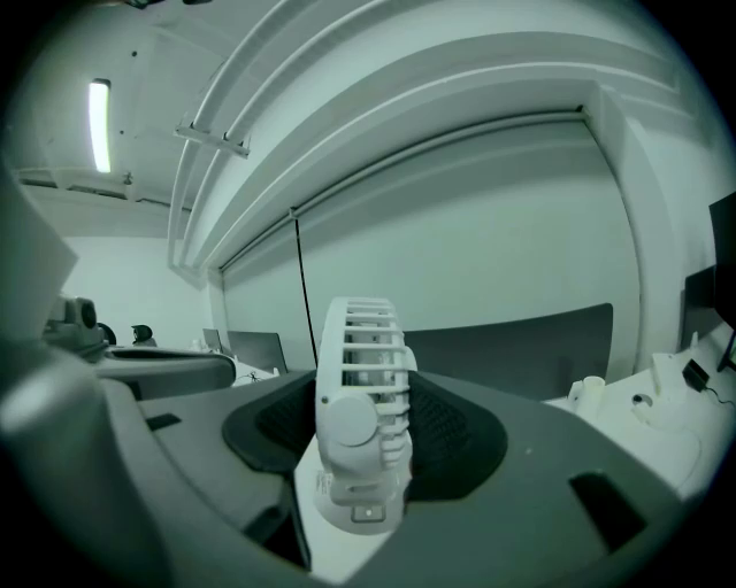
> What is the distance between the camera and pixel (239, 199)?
Roughly 1.082 metres.
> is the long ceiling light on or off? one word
on
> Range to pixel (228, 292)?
Pixel (228, 292) sits about 1.920 metres away.
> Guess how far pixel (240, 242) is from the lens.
1.443 metres.
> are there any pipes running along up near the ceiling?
yes, a pair of pipes runs along up there.
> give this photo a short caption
fisheye view of a workspace with monitors
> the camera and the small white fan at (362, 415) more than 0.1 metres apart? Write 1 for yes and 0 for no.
0
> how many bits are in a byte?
eight bits
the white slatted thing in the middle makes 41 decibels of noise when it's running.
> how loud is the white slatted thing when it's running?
41 decibels
